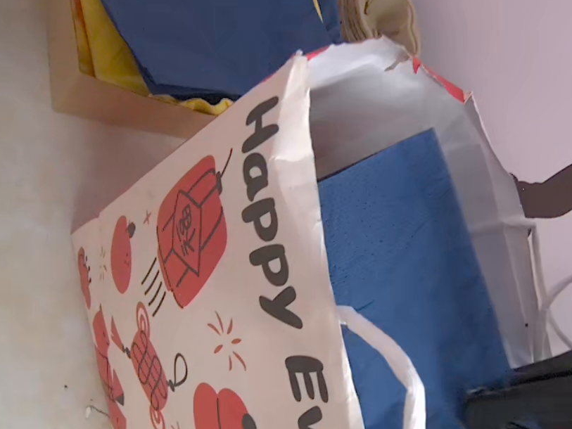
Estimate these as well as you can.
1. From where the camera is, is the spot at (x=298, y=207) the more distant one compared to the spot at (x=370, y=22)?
no
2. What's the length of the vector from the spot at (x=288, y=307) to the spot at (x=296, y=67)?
66 mm
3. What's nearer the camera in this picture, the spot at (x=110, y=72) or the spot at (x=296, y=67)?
the spot at (x=296, y=67)
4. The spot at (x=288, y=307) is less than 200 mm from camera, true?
yes
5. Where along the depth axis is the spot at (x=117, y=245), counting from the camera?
262 mm
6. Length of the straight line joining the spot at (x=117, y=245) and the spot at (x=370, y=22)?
436 mm
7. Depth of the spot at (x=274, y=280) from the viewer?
148 mm
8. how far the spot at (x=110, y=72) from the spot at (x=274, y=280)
236 mm
